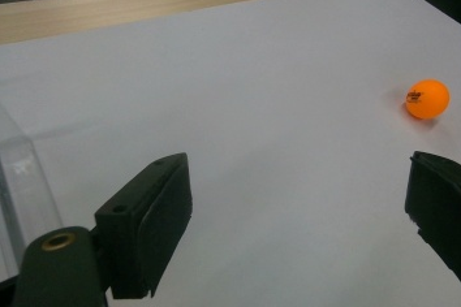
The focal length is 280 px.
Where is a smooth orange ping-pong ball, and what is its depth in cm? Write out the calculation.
Position in the image: (426, 100)
Edges: (427, 80), (427, 117)
Size in the image = 117 − 80 = 37 px
Real size ≈ 3.7 cm
Depth = focal length × real size / size in the image = 280 × 3.7 / 37 = 28.0 cm
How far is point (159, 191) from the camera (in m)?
0.074
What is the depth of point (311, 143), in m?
0.248
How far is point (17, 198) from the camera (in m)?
0.173
